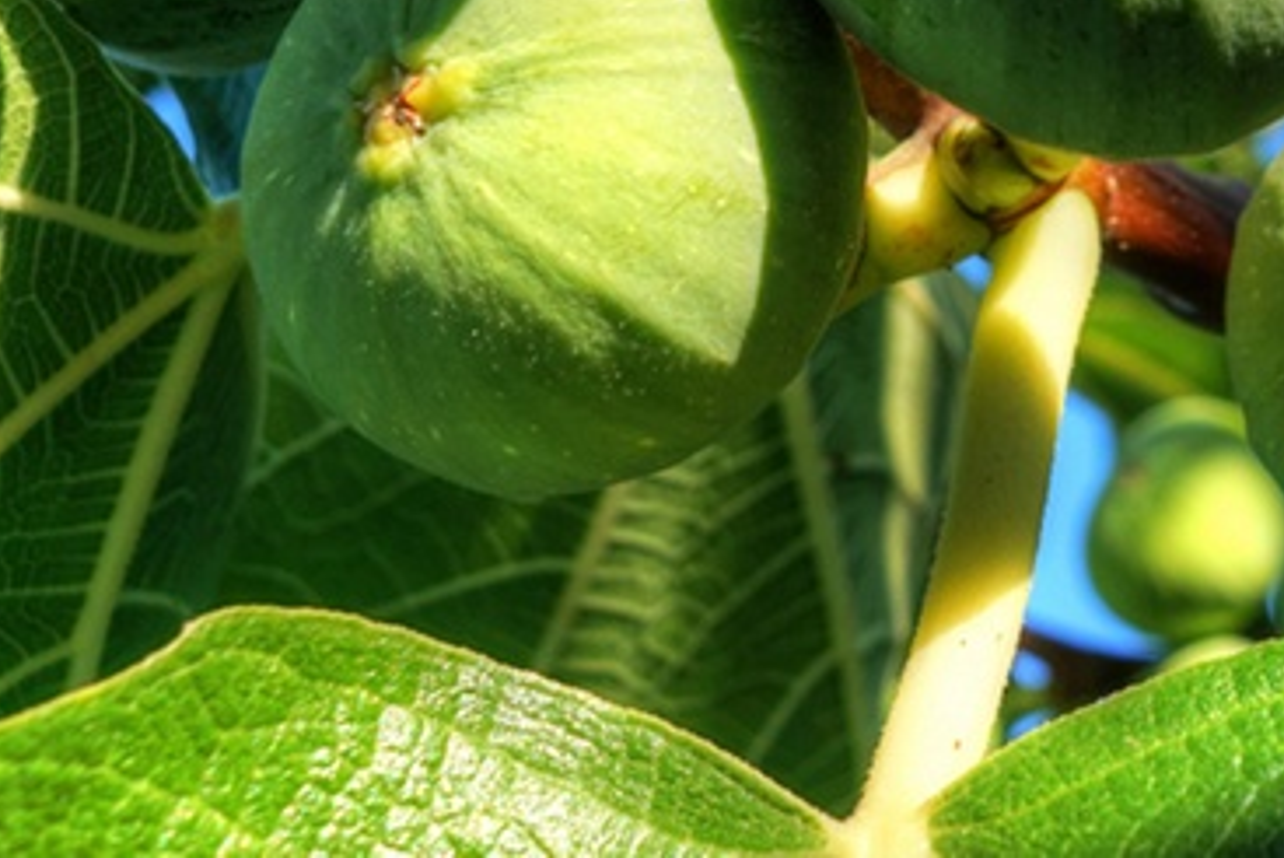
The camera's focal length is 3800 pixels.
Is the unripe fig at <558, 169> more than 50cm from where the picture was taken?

No

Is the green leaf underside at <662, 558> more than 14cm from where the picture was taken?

Yes

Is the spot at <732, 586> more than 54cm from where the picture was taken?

No

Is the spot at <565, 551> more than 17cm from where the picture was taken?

Yes

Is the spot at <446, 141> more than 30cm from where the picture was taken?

No

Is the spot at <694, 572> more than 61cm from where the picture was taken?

No

